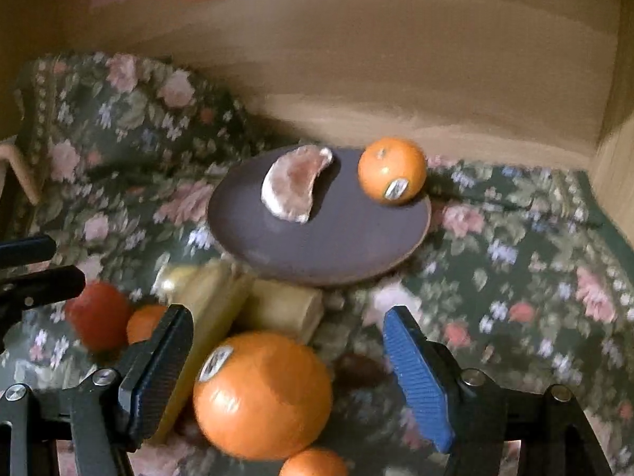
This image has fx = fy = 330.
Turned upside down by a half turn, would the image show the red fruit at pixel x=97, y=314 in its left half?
No.
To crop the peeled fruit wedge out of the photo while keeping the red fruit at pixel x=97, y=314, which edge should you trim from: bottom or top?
Top.
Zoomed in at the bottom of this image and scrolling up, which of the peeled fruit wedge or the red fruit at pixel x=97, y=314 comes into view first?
The red fruit.
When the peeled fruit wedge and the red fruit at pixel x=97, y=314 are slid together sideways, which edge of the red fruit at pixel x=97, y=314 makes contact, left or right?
Right.
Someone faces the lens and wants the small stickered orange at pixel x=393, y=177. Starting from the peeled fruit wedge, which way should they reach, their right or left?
Left.
